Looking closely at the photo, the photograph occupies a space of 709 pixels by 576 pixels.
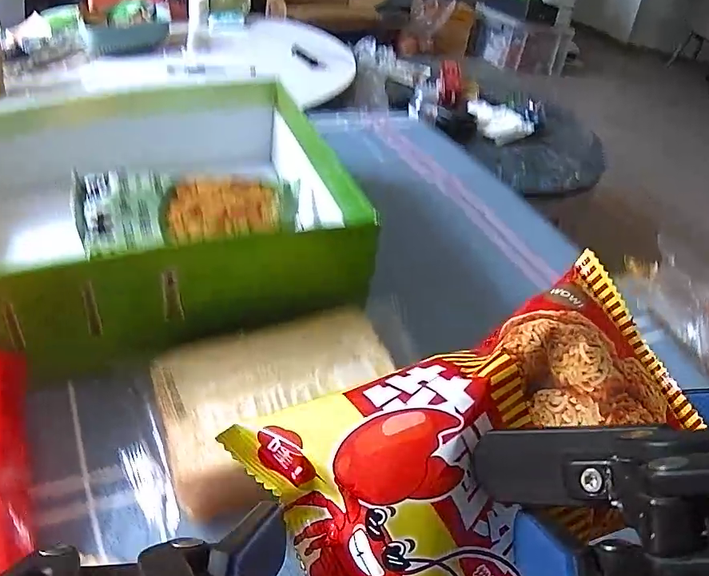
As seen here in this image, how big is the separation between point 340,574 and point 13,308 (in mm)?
174

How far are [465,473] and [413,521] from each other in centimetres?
1.7

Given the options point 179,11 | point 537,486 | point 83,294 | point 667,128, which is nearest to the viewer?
point 537,486

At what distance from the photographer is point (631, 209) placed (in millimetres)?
1769

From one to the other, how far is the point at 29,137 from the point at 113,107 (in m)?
0.063

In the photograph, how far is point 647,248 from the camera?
159.7 centimetres

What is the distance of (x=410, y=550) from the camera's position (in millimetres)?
135

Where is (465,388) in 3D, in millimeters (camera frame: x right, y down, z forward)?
(29, 26, 151)

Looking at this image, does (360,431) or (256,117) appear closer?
(360,431)

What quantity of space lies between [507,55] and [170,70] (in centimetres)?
211.1

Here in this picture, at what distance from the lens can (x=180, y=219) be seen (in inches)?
11.38

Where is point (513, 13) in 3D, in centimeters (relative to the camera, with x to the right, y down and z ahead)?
(70.1, -129.6, 250.8)

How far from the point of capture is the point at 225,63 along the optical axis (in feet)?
3.086

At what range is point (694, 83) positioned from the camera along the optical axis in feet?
11.806

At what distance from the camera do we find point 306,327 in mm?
265

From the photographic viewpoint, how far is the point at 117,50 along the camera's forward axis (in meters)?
0.952

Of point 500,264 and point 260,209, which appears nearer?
point 260,209

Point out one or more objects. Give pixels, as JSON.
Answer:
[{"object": "green box", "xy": [94, 241]}, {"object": "bread-like pack", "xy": [270, 393]}]
